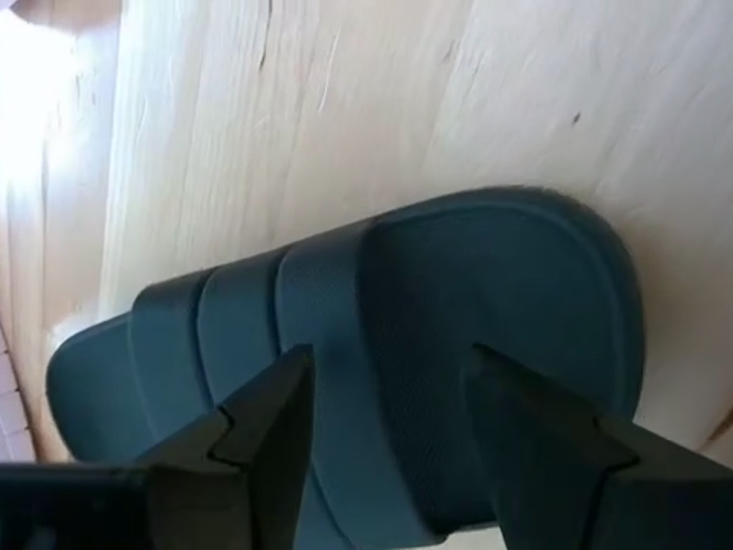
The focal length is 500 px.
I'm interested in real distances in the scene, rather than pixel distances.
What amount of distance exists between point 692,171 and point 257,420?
0.391 ft

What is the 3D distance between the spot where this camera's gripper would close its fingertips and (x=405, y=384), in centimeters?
1.4

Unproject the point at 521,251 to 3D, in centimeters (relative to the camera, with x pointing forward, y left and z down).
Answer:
(11.6, -3.5, -0.5)

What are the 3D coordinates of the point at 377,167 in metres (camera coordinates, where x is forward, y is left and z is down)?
(0.160, -0.003, -0.035)

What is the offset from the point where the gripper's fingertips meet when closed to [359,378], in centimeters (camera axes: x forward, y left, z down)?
(0.9, 0.4, 0.5)

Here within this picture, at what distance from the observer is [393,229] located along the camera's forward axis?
0.410ft

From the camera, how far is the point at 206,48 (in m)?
0.180

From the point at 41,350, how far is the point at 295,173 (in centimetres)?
20.7

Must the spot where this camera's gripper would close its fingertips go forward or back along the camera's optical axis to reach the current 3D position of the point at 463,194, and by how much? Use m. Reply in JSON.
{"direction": "forward", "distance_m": 0.023}

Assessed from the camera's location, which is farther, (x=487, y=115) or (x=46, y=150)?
(x=46, y=150)

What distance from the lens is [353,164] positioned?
164mm

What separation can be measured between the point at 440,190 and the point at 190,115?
0.105 m

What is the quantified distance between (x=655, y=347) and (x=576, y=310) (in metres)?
0.040

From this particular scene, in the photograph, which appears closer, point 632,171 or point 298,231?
point 632,171

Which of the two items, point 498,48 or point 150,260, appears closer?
point 498,48

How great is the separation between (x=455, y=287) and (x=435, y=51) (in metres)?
0.072

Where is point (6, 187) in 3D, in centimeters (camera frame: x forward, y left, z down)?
(25.6, 19.8, -4.8)

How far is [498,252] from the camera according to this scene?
0.118 metres

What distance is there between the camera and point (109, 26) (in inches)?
7.86

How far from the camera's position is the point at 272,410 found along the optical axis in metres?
0.070

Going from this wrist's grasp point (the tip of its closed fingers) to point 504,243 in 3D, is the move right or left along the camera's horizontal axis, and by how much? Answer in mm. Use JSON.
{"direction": "right", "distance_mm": 30}

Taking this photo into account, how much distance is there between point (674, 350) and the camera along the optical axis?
0.441 feet

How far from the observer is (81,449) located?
0.213 m

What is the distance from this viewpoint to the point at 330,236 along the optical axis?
13.0 cm

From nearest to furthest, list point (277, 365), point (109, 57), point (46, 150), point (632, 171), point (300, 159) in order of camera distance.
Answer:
point (277, 365) < point (632, 171) < point (300, 159) < point (109, 57) < point (46, 150)

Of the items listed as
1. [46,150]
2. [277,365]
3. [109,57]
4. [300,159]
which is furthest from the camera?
[46,150]

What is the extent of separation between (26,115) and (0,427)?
187mm
